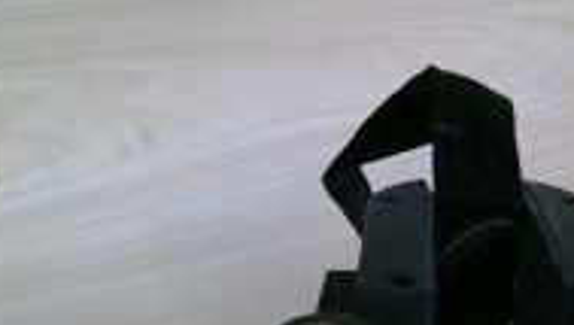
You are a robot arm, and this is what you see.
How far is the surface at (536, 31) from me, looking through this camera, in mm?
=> Maybe 263mm.
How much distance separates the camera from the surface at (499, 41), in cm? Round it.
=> Depth: 26cm.
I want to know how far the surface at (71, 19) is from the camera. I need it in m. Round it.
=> 0.27m or so.
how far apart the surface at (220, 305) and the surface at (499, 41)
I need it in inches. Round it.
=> ~6in
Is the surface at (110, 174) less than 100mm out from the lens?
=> no
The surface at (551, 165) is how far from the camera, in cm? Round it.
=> Approximately 24cm.
